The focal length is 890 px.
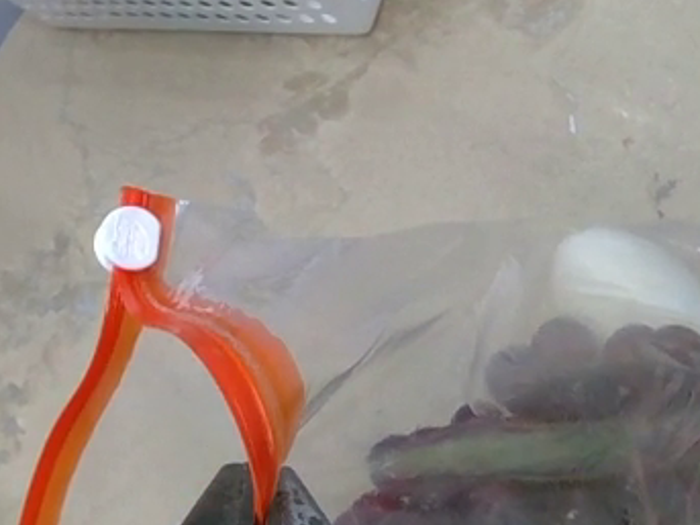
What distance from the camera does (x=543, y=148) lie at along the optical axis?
0.414m

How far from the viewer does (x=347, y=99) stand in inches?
18.74

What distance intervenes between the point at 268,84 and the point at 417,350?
185mm

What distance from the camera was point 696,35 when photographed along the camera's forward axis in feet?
1.299

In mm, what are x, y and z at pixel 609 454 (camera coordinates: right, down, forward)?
(95, 71, 337)

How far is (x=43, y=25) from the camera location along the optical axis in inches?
24.64

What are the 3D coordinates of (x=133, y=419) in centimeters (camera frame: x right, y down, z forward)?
(-12.0, 8.7, 48.1)

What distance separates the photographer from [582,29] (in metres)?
0.423

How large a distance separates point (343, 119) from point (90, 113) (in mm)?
196

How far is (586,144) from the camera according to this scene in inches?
15.94

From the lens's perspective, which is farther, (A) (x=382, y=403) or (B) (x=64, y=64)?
(B) (x=64, y=64)

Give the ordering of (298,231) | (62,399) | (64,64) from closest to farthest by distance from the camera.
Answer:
1. (298,231)
2. (62,399)
3. (64,64)

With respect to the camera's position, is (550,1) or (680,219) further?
(550,1)

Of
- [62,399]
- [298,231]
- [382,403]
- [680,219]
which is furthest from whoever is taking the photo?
[62,399]

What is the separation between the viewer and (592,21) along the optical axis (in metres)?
0.421

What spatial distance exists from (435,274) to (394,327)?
0.104 ft

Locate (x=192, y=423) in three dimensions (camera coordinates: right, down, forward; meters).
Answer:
(-0.084, 0.085, 0.462)

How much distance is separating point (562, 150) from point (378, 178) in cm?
9.2

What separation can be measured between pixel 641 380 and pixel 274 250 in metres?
0.196

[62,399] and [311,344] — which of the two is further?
[62,399]

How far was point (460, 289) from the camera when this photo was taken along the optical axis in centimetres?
41.4

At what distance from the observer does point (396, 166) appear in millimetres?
448

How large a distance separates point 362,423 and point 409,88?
0.171 m
